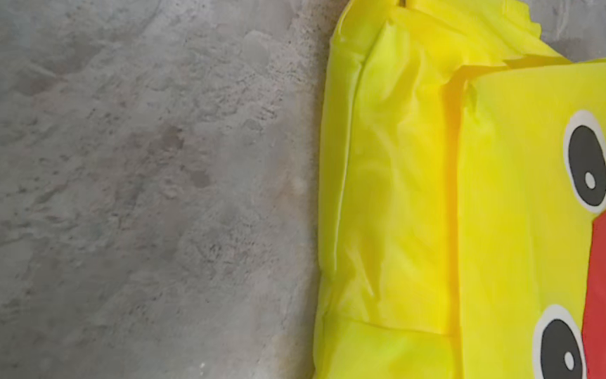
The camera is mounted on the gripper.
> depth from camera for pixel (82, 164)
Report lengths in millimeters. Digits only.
125
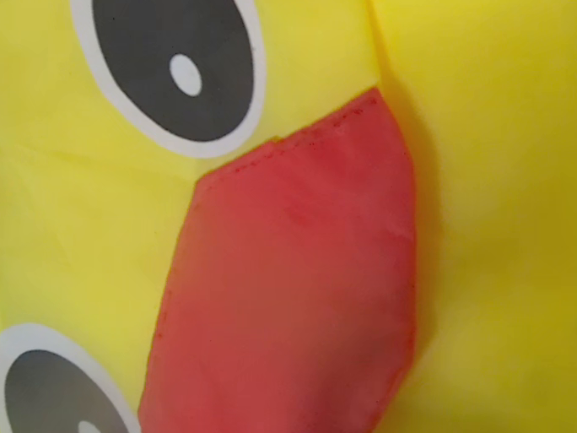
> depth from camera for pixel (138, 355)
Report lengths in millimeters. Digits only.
151
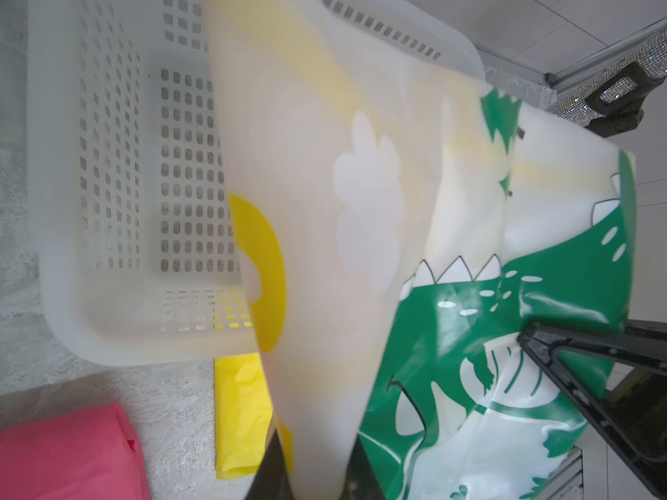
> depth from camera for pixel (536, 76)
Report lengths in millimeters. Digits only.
567
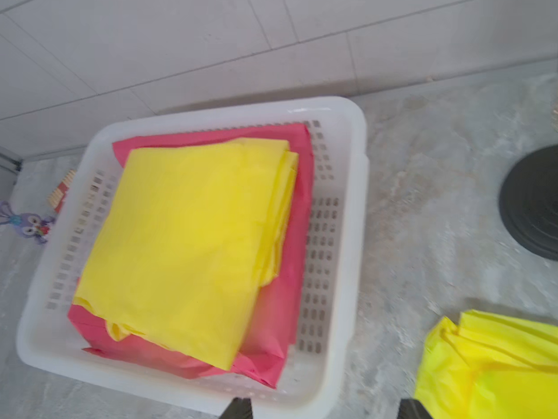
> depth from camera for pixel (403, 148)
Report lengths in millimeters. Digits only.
359
